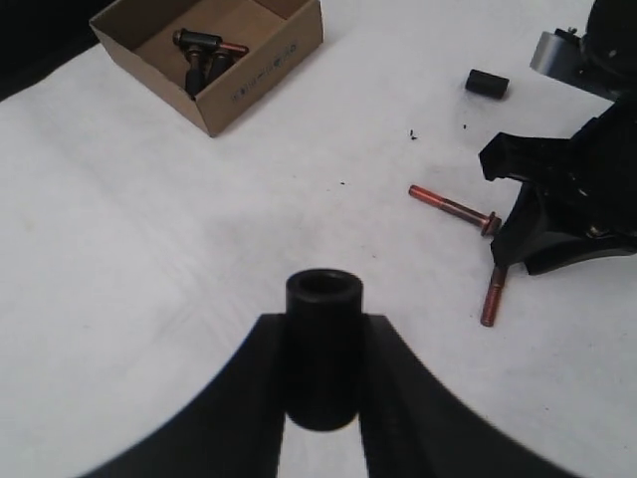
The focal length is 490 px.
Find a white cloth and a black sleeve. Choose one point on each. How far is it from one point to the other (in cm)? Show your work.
White cloth: at (150, 250), depth ≈ 39.4 cm
Black sleeve: at (323, 359), depth ≈ 10.5 cm
Gap across the image ≈ 13.6 cm
Depth gap = 39.4 - 10.5 = 28.9 cm
Straight-line distance = √(gap across the image² + depth gap²) = √(13.6² + 28.9²) = 31.9 cm
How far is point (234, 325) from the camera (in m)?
0.361
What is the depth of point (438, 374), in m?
0.334
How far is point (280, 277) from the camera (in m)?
0.376
